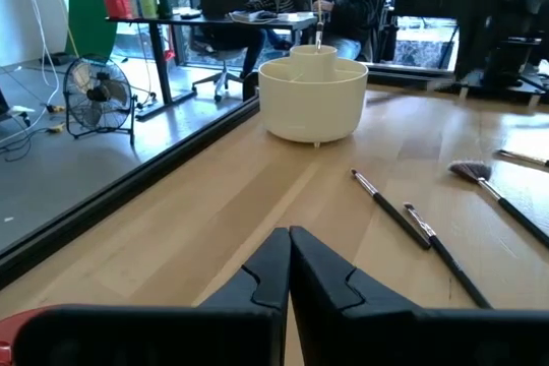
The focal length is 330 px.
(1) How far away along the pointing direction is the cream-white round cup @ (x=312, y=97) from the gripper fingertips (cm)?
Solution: 32 centimeters
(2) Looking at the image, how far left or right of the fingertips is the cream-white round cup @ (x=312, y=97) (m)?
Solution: Right: 0.05 meters
